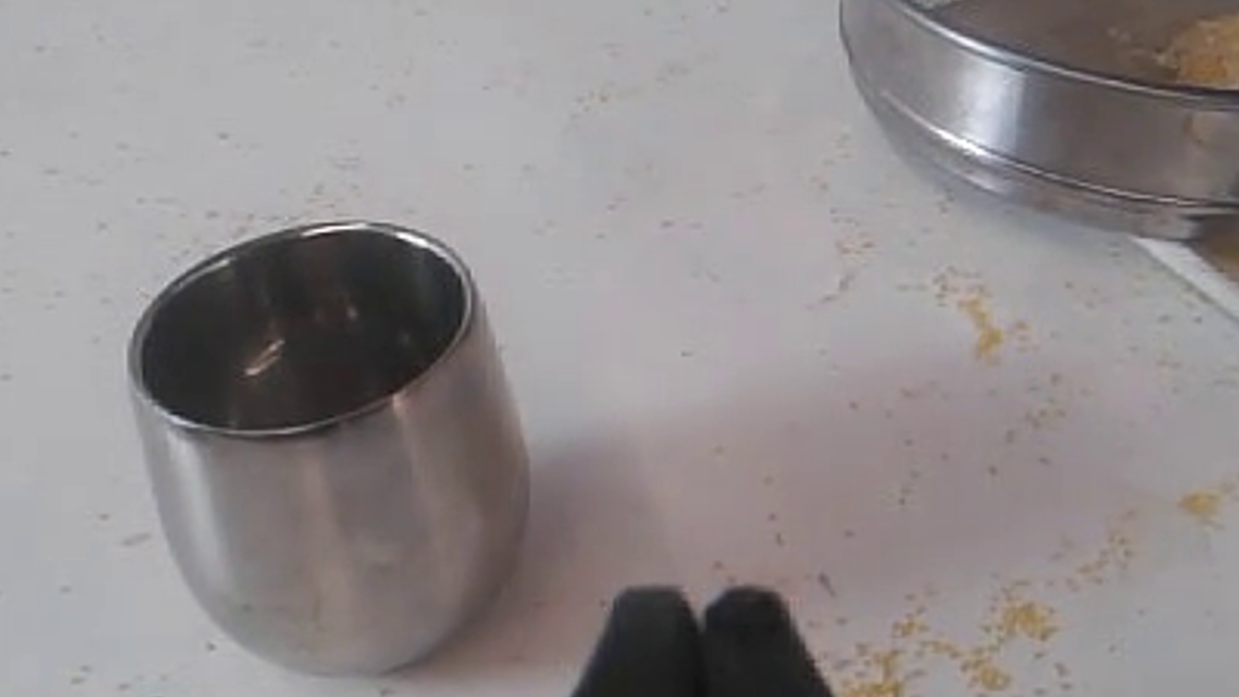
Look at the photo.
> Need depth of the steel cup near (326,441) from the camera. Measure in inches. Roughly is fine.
Roughly 10 inches.
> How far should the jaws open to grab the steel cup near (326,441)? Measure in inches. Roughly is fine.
Probably around 3 inches.
